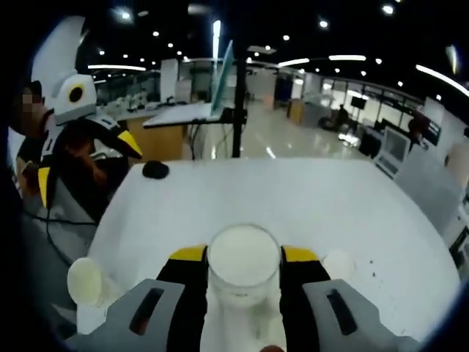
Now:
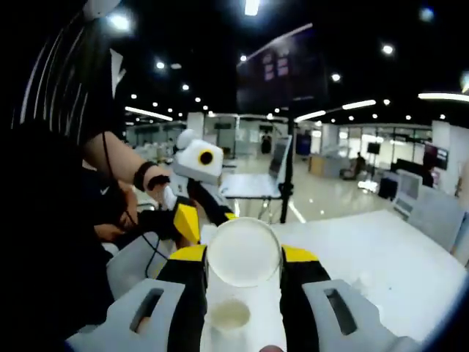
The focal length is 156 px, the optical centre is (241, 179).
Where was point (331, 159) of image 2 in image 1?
[311, 106]
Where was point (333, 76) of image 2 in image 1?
[321, 23]
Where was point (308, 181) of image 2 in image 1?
[286, 126]
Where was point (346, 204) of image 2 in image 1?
[323, 153]
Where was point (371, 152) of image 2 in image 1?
[355, 105]
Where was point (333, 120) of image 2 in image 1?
[317, 70]
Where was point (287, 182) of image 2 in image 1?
[239, 107]
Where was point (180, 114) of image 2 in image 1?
[153, 63]
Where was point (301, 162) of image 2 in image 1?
[280, 107]
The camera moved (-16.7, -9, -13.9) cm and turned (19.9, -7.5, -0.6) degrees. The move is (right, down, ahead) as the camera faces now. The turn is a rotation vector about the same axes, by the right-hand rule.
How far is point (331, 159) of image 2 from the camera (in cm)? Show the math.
Match in image 1: (311, 106)
Lens distortion: too large to triangulate
Depth by eye ≈ 442.7 cm
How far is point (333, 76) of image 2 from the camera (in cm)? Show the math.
Match in image 1: (321, 23)
Lens distortion: too large to triangulate
Depth by eye ≈ 229.7 cm
